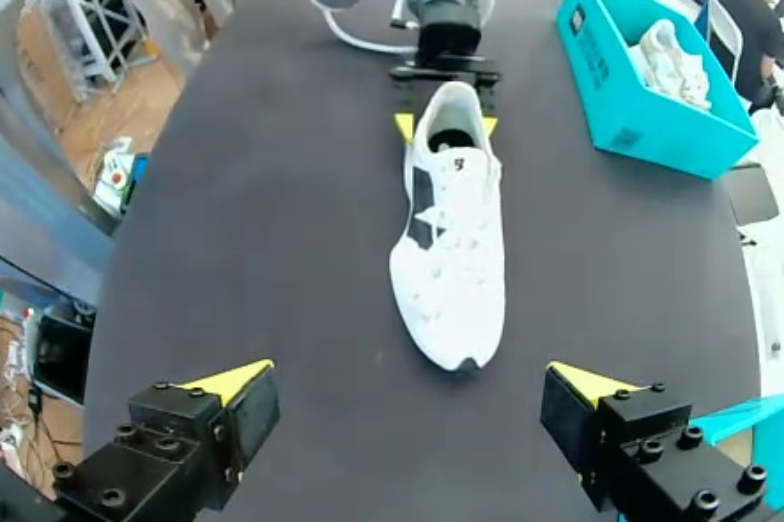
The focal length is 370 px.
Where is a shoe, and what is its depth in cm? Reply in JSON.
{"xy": [446, 259], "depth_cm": 33.2}
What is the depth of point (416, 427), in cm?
33.4
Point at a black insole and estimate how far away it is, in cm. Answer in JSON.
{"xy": [446, 138], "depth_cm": 42.1}
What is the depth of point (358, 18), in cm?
57.7
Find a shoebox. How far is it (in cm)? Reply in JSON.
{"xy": [636, 121], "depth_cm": 44.2}
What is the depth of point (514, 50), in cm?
58.6
